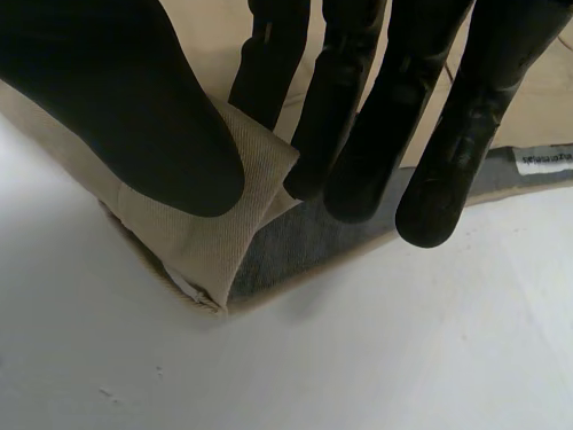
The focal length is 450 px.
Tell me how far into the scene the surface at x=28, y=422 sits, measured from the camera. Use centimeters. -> The surface at x=28, y=422 sits about 13.0 centimeters away.
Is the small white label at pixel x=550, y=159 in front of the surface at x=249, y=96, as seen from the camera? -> Nope
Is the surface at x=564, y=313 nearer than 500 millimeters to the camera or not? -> Yep
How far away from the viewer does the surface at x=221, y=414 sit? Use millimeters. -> 150 millimeters, roughly.
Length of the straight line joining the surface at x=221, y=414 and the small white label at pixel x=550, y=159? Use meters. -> Somewhere around 0.261 meters.
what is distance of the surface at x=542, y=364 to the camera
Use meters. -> 0.222 meters or so.
